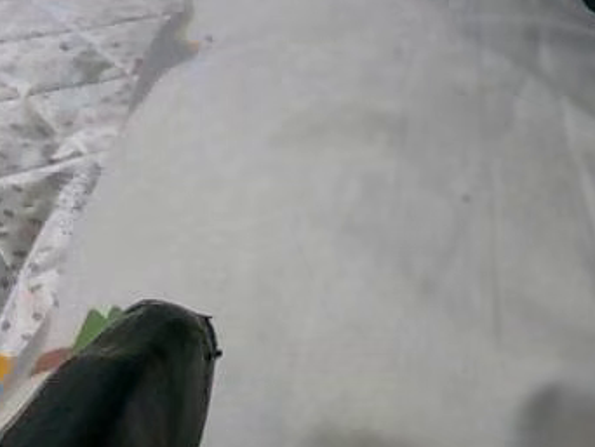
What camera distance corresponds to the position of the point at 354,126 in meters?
0.292

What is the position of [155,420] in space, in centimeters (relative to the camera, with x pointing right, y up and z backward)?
(-1.5, -2.2, -7.9)

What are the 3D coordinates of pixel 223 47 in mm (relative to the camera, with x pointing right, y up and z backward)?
(-38, 93, -397)

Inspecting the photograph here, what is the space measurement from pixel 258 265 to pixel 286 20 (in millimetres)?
183

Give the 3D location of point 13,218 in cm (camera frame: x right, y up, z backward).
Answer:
(-19.2, 0.2, -51.9)

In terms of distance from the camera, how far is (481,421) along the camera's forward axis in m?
0.189

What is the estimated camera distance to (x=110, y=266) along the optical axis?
0.294 meters

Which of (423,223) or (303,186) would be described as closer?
(423,223)

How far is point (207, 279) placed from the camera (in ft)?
0.848

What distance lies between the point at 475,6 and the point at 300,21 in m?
0.092

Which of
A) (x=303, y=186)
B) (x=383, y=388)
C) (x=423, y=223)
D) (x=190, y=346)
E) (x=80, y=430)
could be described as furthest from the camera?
(x=303, y=186)

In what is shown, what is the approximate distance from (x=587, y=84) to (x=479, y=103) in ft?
0.214

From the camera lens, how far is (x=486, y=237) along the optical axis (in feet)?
0.767

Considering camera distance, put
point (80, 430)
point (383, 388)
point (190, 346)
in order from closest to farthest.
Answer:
point (80, 430)
point (190, 346)
point (383, 388)

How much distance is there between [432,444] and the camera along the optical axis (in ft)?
0.633

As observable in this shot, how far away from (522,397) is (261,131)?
0.169m

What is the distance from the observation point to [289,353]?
0.737ft

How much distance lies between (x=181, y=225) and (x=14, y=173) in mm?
315

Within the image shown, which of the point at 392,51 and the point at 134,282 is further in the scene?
the point at 392,51

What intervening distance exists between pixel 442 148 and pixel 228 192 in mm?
86

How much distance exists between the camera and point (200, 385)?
0.320 ft

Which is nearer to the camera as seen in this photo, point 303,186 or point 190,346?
point 190,346

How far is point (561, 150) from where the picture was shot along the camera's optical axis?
266 millimetres
